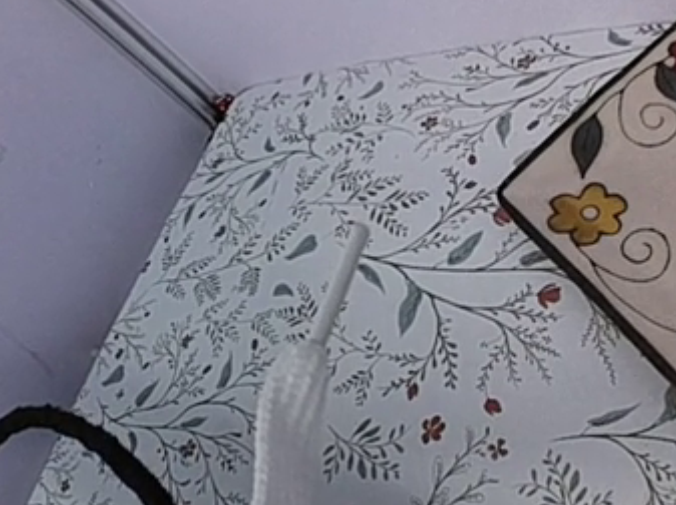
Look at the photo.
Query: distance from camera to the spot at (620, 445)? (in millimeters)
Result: Approximately 320 millimeters.
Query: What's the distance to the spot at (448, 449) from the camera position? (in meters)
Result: Roughly 0.379 meters.
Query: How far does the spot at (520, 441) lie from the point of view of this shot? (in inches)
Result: Roughly 14.0 inches.
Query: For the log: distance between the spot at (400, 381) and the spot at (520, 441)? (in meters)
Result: They're about 0.095 meters apart.
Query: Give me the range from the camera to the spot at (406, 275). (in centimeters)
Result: Close to 47.0 centimeters.
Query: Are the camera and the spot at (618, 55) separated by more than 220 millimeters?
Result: yes
